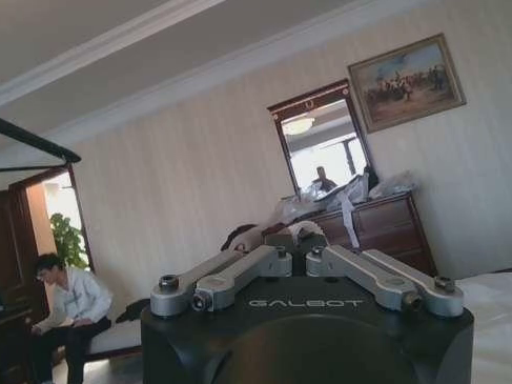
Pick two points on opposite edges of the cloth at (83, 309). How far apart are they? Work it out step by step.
Actual size ≈ 43.8 cm
Edge pixels: (54, 295), (100, 318)
Size in pixels = √((100 − 54)² + (318 − 295)²) = 51 px
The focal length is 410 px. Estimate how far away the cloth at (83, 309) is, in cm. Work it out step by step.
Distance from the camera = focal length × actual size ÷ size in pixels = 410 × 43.8 ÷ 51 = 352.1 cm
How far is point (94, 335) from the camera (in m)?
3.489
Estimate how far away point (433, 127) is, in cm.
335.2
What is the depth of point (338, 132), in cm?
356.1
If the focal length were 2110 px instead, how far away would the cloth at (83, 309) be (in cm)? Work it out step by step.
Distance from the camera = focal length × actual size ÷ size in pixels = 2110 × 43.8 ÷ 51 = 1812.1 cm
